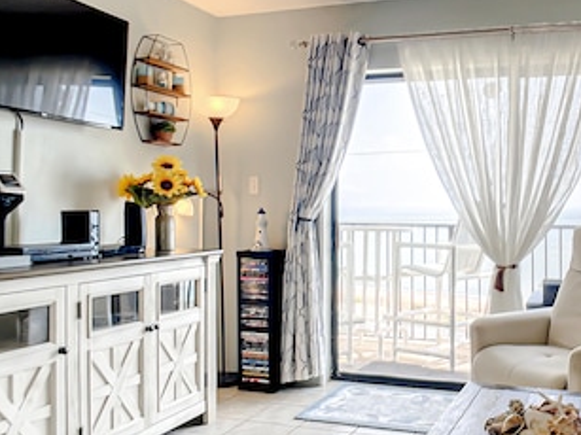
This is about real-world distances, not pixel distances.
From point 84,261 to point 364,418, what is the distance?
161 centimetres

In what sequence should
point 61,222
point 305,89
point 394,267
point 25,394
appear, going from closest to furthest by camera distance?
point 25,394, point 61,222, point 305,89, point 394,267

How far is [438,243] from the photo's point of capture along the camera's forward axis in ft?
15.5

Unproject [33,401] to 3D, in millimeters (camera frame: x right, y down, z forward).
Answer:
(-914, 675, 2550)

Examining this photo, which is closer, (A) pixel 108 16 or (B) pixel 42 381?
(B) pixel 42 381

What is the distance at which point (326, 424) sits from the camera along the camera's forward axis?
3.38 metres

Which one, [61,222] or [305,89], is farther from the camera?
[305,89]

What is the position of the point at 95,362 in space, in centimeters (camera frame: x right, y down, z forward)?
(-77, 59, 282)

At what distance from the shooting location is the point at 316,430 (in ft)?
10.8

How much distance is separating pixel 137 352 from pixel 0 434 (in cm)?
71

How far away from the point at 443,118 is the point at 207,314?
1744 millimetres

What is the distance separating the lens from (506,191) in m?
3.58

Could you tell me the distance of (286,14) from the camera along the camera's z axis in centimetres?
428

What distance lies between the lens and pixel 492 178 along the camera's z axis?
363cm

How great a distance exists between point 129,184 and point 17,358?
1.18 metres

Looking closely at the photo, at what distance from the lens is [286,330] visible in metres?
4.06

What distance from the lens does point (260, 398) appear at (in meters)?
3.96

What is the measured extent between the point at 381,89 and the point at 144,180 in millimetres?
1929

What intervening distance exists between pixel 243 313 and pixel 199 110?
1.33 metres

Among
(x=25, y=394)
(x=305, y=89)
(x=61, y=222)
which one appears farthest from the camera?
(x=305, y=89)

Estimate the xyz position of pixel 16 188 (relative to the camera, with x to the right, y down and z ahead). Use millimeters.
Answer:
(-1025, -110, 2714)

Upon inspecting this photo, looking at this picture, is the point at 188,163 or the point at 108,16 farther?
the point at 188,163

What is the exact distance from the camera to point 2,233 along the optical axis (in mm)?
2840
